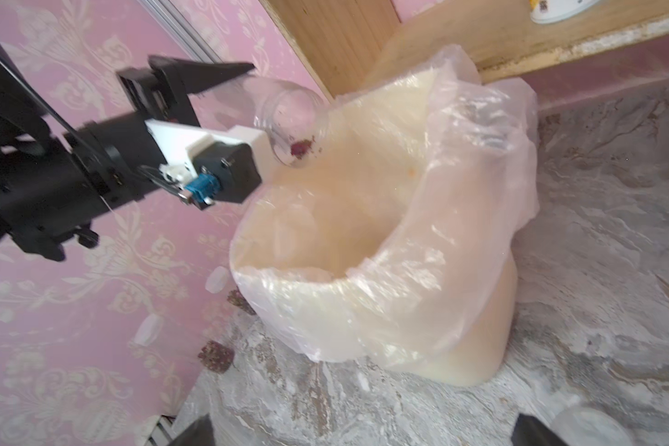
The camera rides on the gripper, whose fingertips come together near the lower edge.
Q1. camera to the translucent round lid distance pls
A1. 0.284 meters

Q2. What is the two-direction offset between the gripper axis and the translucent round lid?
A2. 0.214 meters right and 0.180 meters down

